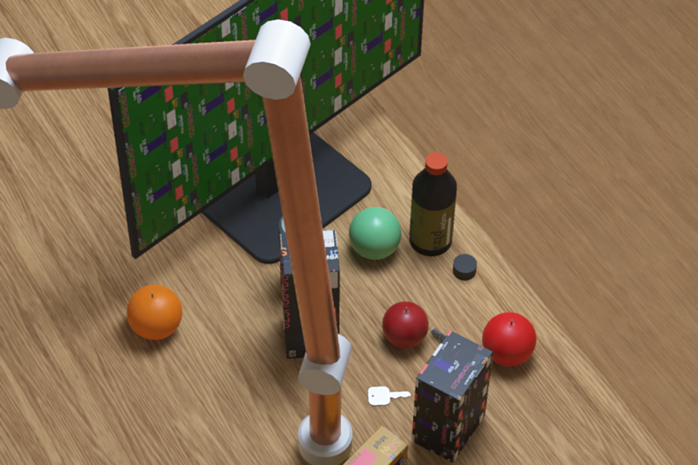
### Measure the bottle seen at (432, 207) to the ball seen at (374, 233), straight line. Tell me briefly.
My estimate is 0.09 m.

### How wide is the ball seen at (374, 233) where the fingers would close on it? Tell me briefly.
That'd be about 0.07 m.

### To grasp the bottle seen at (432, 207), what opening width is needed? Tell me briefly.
Around 0.06 m, I'd say.

